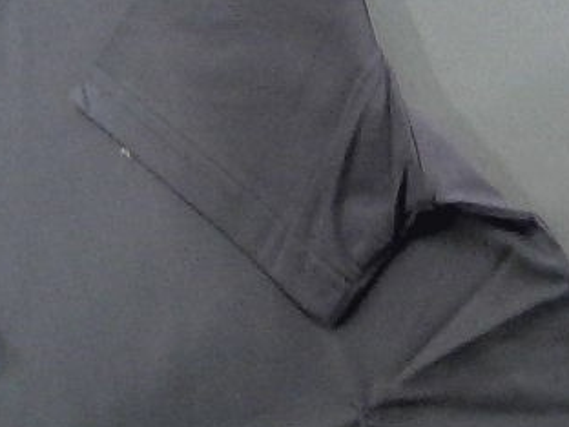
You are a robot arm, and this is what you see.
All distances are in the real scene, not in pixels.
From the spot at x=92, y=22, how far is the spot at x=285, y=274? I get 16.0 centimetres.
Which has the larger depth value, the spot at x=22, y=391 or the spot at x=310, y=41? The spot at x=22, y=391 sits farther back.
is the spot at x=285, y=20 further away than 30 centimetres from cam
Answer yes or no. Yes
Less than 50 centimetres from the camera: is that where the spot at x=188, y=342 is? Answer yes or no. Yes
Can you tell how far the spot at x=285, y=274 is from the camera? Its depth is about 36.9 centimetres.
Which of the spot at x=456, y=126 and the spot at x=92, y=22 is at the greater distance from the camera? The spot at x=92, y=22 sits farther back.
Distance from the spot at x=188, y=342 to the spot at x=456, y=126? About 15.6 centimetres apart.
